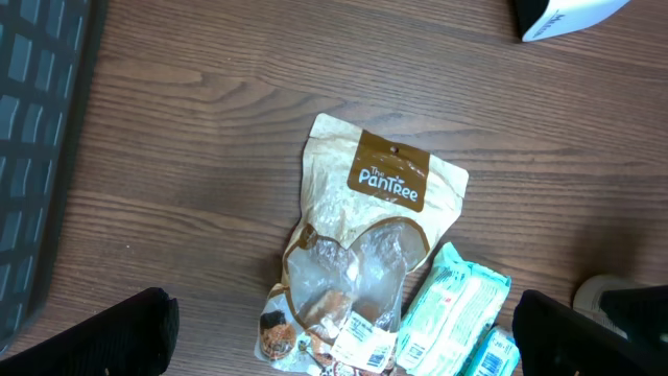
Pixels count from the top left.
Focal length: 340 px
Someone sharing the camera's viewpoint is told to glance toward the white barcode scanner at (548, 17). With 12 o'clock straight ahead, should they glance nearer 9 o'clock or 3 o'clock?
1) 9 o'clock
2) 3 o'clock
2
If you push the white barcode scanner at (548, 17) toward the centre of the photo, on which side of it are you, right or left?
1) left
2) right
2
